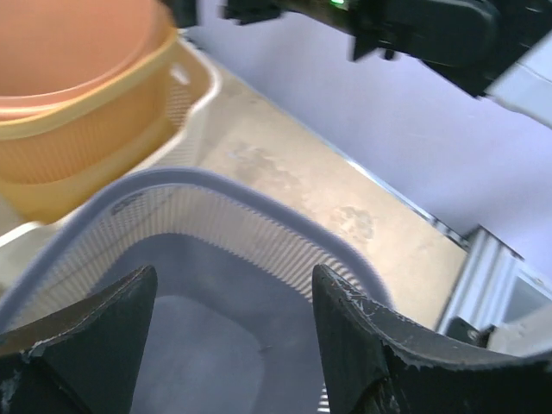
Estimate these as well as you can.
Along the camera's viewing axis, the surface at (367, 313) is 0.096 metres out.
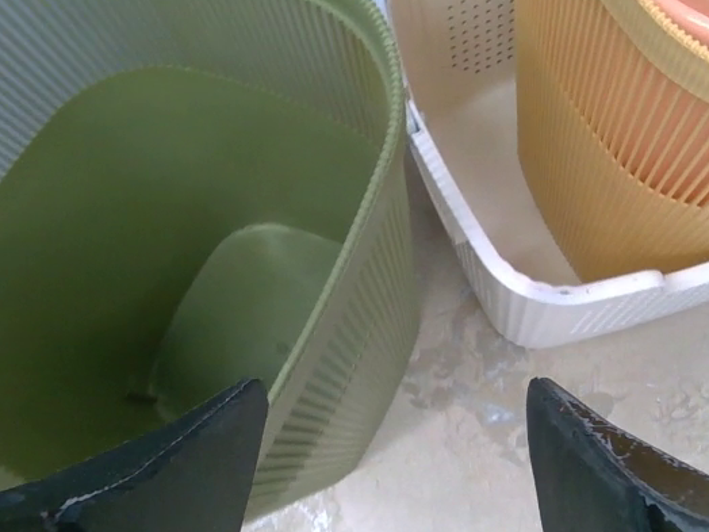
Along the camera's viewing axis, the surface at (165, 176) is 0.417 metres out.
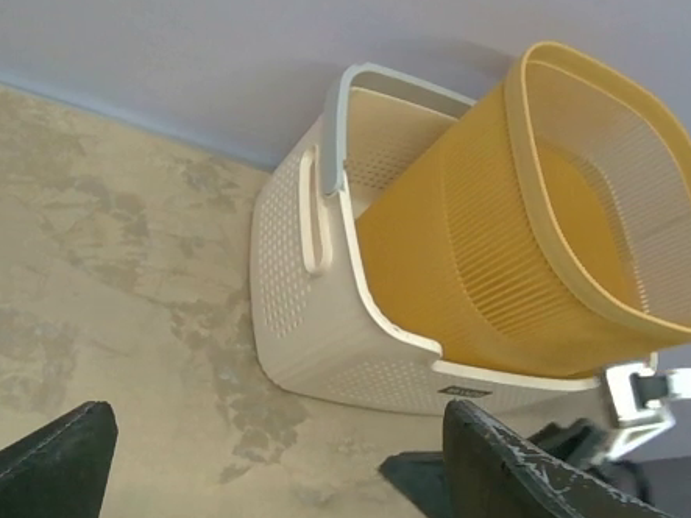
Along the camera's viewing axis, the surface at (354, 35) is 0.622 metres out.
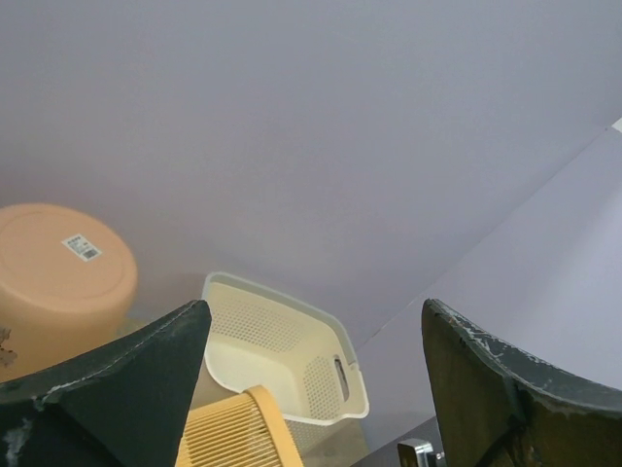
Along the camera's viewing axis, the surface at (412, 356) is 1.085 metres out.
